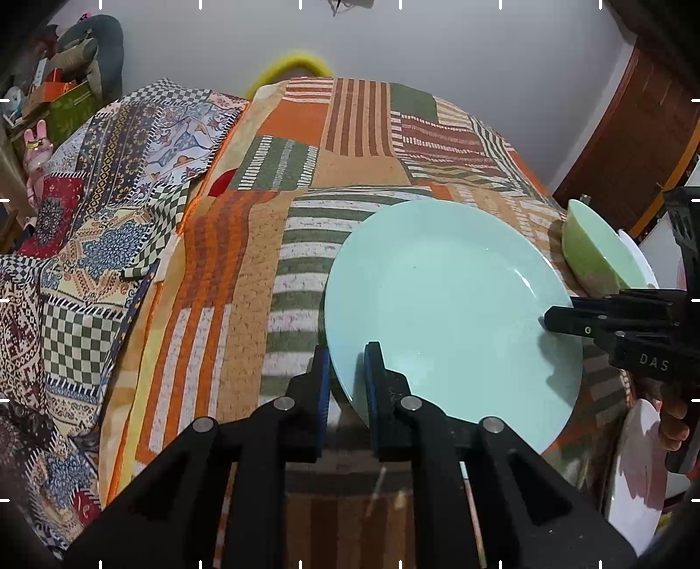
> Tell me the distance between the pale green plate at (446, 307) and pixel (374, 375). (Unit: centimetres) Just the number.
8.3
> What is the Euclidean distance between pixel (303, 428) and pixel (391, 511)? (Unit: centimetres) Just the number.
8.1
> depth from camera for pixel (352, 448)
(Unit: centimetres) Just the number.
11.1
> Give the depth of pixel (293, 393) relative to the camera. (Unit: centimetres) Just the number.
8.4
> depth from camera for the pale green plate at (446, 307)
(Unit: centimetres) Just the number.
15.7
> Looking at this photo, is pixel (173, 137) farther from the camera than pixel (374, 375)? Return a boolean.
true
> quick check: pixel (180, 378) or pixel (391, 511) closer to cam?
pixel (391, 511)
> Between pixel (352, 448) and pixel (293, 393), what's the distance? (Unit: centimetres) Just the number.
5.4
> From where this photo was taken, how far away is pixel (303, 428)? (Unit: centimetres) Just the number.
6.9
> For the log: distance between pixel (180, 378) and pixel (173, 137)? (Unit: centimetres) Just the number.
51.5
